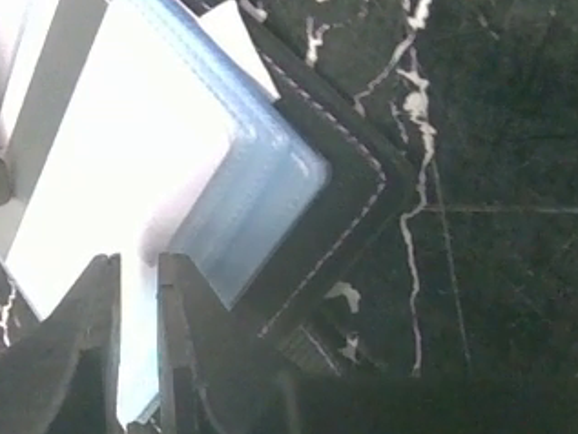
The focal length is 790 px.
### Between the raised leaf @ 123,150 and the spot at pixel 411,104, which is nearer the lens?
spot at pixel 411,104

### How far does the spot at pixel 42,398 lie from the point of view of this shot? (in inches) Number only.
3.0

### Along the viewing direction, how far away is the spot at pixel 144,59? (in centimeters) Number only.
14.8

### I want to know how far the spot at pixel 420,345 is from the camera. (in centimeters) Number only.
14.4

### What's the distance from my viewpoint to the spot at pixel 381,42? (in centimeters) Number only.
12.6

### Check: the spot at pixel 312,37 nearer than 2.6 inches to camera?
no

